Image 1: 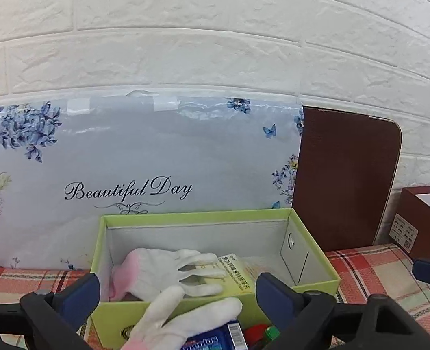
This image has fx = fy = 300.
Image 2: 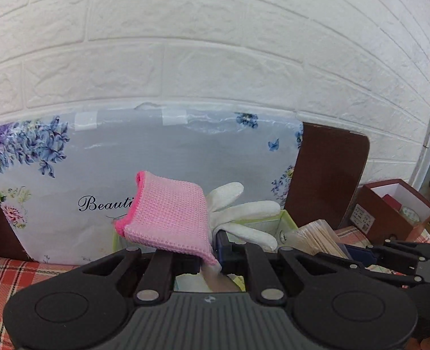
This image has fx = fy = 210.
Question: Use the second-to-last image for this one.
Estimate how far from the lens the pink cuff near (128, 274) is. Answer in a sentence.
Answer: From where the picture was taken, the pink cuff near (128, 274) is about 14.4 inches away.

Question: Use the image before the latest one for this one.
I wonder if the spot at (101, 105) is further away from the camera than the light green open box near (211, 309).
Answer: Yep

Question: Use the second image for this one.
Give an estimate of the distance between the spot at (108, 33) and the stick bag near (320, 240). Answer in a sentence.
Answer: The direct distance between the spot at (108, 33) and the stick bag near (320, 240) works out to 12.8 inches.

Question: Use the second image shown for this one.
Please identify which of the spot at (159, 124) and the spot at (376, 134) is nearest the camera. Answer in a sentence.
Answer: The spot at (159, 124) and the spot at (376, 134) differ in depth, and the closer of them is the spot at (159, 124).

